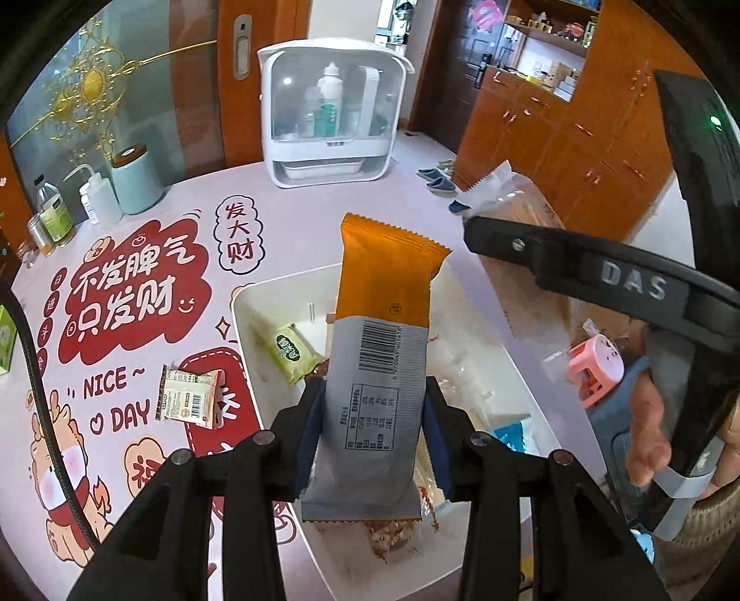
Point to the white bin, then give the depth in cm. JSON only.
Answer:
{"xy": [241, 315], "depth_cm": 26.6}

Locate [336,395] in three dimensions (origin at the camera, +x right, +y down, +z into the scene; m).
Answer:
(-0.012, 0.030, 0.100)

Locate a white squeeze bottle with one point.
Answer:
(100, 199)

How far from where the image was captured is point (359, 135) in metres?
0.46

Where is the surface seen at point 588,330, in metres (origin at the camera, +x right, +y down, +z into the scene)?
(1.141, 0.089, 1.147)

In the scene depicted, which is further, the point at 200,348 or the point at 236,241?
the point at 236,241

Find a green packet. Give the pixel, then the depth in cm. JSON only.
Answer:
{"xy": [292, 352], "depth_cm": 30.9}

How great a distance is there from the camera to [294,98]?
37.3cm

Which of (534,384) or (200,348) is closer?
(200,348)

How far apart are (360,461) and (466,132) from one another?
2.27 metres

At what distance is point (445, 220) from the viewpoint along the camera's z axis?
1.701 feet

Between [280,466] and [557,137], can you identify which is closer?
[280,466]

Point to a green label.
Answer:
(56,217)

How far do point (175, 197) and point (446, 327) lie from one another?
0.59m

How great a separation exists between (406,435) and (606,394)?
1.53m

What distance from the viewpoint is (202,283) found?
0.36 meters

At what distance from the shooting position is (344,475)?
0.305 ft

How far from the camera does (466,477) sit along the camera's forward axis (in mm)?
66

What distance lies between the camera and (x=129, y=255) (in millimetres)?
372

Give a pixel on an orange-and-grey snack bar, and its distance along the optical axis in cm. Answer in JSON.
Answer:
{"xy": [379, 370], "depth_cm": 10.2}

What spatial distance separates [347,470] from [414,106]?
3.36m

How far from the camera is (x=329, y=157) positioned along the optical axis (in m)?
0.46

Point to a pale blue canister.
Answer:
(136, 180)
